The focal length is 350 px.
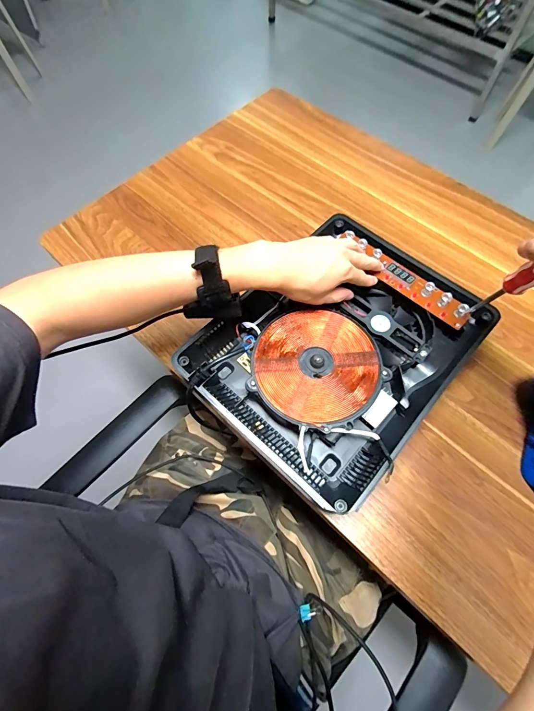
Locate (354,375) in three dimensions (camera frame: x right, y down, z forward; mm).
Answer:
(106, 25, 426)

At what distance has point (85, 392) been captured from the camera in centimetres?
105.6

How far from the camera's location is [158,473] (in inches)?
22.30

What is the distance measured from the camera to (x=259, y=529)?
515 millimetres

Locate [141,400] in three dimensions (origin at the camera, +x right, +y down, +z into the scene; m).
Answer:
(-0.198, 0.071, 0.556)

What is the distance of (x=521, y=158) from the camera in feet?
5.957

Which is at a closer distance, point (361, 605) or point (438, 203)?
point (361, 605)

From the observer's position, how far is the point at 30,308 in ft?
1.047

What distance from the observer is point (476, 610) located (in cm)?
36.9

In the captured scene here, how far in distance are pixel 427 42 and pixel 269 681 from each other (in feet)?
9.131

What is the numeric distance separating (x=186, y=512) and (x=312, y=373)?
0.917 ft

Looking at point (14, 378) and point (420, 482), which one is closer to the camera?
point (14, 378)

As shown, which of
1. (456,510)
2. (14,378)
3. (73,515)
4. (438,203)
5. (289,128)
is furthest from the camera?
(289,128)

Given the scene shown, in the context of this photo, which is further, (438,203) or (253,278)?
(438,203)

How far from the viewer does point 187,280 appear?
35.9 centimetres

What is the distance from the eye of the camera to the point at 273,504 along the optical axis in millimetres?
597

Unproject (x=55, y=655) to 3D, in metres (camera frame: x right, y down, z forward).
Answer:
(-0.126, 0.179, 0.209)

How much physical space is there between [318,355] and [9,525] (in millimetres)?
334

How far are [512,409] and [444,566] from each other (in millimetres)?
218

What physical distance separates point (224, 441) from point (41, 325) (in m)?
0.363

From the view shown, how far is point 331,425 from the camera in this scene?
1.322 ft

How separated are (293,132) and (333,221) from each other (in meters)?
0.311

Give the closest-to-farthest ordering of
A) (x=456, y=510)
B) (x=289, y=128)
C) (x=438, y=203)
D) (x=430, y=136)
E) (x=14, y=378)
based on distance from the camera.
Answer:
(x=14, y=378)
(x=456, y=510)
(x=438, y=203)
(x=289, y=128)
(x=430, y=136)
